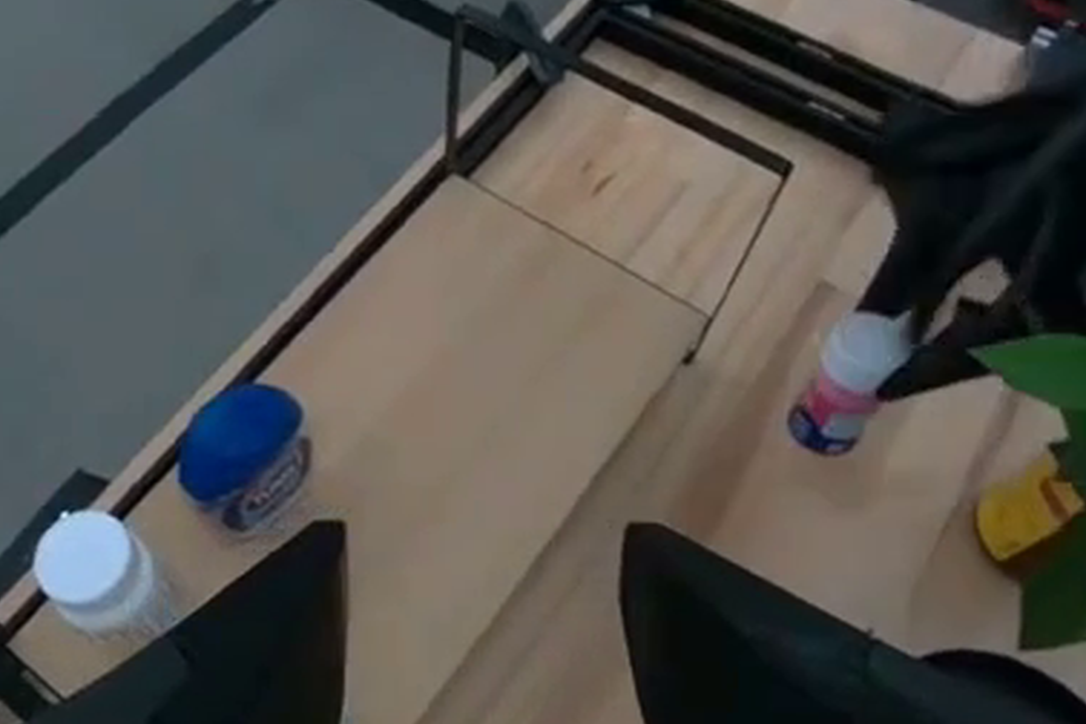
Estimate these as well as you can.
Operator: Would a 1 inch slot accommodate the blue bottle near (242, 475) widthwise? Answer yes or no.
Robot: no
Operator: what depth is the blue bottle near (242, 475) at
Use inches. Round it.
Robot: 18
